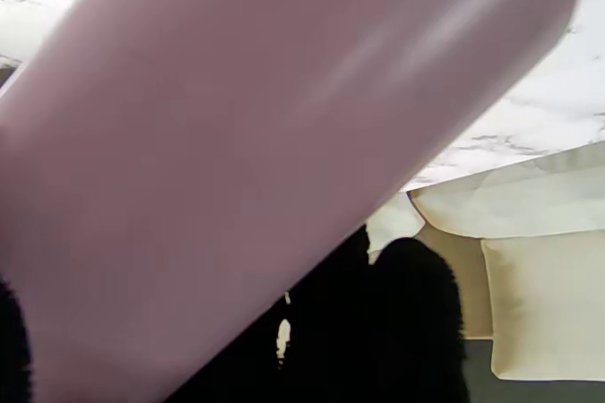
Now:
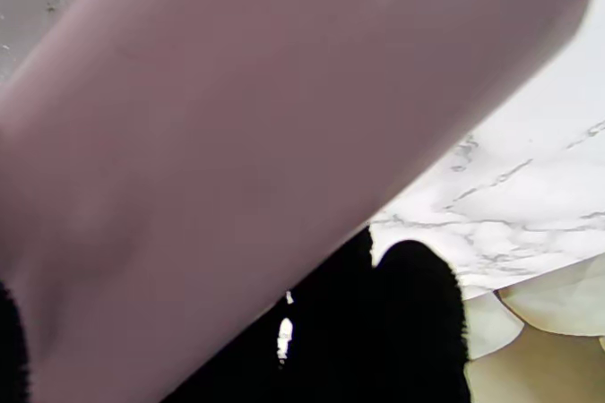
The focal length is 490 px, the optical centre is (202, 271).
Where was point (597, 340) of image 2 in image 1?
[479, 241]
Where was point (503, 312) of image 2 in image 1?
[410, 211]
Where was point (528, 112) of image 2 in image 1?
hidden
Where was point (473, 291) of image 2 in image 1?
hidden
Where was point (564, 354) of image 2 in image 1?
[451, 251]
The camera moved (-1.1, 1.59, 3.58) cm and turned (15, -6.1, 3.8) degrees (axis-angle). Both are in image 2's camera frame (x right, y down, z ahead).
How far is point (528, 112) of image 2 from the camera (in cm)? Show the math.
In image 1: hidden, so can't triangulate
Depth ~ 22.2 cm
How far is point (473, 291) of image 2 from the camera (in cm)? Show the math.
In image 1: hidden, so can't triangulate
Depth ~ 39.5 cm
